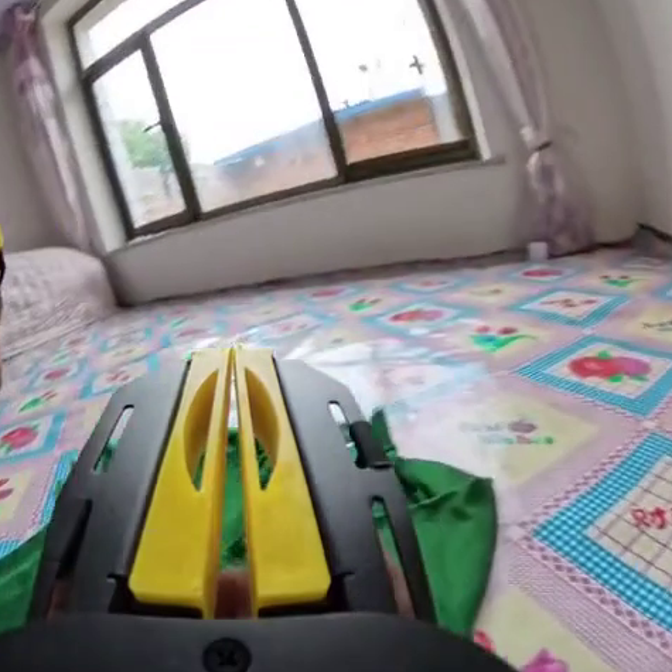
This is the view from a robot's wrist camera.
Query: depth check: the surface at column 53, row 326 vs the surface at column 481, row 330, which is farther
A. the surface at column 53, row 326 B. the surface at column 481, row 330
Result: A
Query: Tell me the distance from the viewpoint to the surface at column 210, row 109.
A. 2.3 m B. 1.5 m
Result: A
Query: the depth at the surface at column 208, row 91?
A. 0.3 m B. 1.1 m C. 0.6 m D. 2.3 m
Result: D
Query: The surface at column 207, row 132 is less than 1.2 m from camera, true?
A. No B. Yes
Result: A
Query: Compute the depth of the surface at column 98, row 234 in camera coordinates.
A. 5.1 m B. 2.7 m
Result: B
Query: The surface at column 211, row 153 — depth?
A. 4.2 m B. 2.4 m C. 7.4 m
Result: B
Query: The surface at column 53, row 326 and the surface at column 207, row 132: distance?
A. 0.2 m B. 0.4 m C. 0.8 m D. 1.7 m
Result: D
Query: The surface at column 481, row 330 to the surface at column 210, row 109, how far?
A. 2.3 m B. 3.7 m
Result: A
